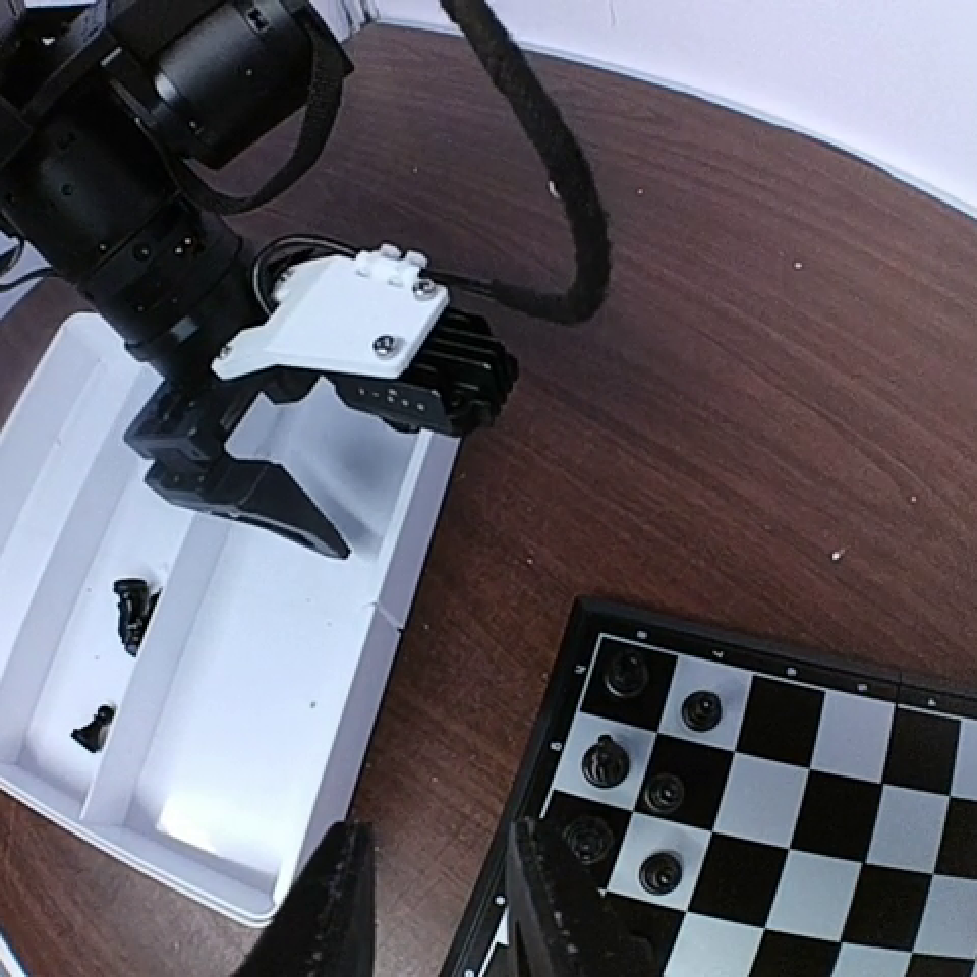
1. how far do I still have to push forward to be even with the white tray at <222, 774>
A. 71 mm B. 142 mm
B
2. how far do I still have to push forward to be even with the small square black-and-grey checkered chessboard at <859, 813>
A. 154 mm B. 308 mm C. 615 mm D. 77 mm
D
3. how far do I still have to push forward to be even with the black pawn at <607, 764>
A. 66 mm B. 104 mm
B
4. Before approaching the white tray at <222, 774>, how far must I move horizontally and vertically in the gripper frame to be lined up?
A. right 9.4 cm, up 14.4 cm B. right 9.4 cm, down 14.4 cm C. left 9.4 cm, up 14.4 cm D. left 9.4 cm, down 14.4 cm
D
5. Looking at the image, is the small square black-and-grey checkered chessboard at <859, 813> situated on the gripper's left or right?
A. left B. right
B
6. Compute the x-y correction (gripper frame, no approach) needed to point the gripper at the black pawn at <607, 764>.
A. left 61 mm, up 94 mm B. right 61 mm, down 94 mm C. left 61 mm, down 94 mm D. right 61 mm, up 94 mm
B
